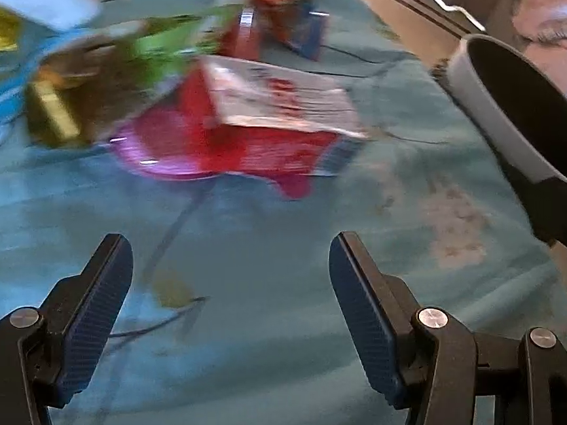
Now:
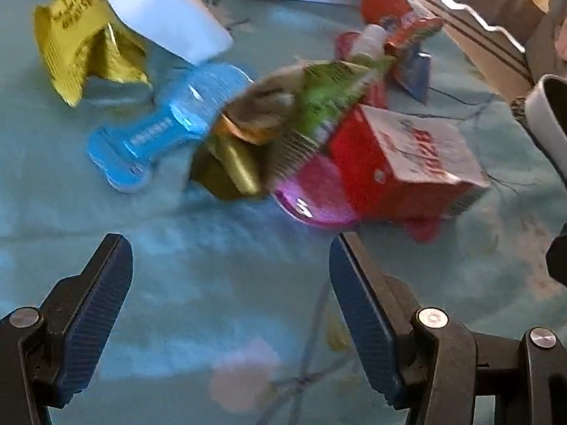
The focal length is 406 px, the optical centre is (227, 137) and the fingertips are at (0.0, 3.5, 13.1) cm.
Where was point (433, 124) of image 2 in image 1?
[302, 75]
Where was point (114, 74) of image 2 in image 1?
out of view
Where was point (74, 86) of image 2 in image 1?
out of view
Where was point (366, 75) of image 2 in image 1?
[204, 22]
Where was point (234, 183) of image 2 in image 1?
[54, 132]
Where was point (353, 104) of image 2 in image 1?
[199, 54]
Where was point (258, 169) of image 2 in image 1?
[77, 117]
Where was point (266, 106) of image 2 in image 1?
[94, 59]
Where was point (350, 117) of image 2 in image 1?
[196, 67]
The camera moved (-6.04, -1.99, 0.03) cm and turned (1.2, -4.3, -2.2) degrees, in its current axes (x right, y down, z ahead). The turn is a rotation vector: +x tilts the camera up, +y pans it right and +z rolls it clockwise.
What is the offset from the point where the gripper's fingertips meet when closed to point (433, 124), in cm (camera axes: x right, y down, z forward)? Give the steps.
Match in image 1: (302, 75)
Lens distortion: too large to triangulate
Depth: about 20.7 cm
Right of the camera: about 11.6 cm
Down from the camera: about -0.7 cm
Offset = (right, down, depth) - fingertips = (11.6, -0.7, 20.7) - (0.0, 3.5, 13.1) = (11.6, -4.2, 7.6) cm
Is that point where the fingertips would close? no
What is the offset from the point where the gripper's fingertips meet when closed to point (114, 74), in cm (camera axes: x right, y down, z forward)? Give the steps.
Match in image 1: out of view, so can't triangulate
Depth: about 20.8 cm
Right of the camera: about -6.0 cm
Down from the camera: about -3.3 cm
Offset = (right, down, depth) - fingertips = (-6.0, -3.3, 20.8) - (0.0, 3.5, 13.1) = (-6.0, -6.8, 7.7) cm
Is that point where the fingertips would close? no
